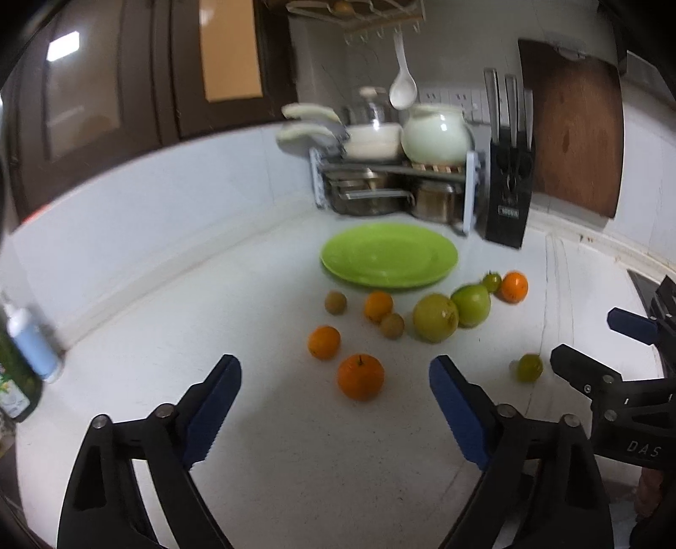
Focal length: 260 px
Measured from the camera, the point at (311, 152) is 59.6 centimetres away.
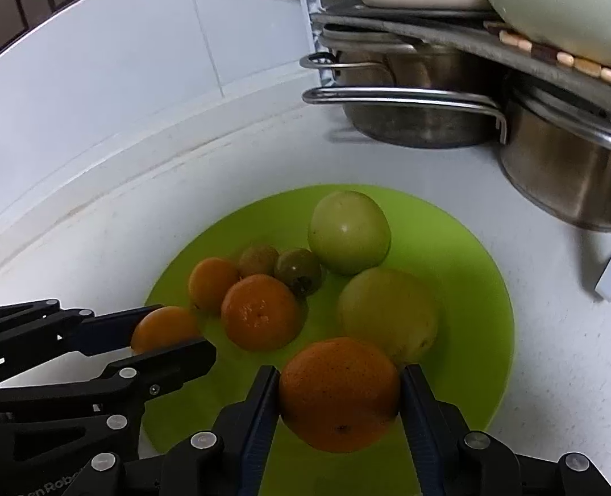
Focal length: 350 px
Measured from the camera, the point at (558, 416) is 12.7 centimetres away.
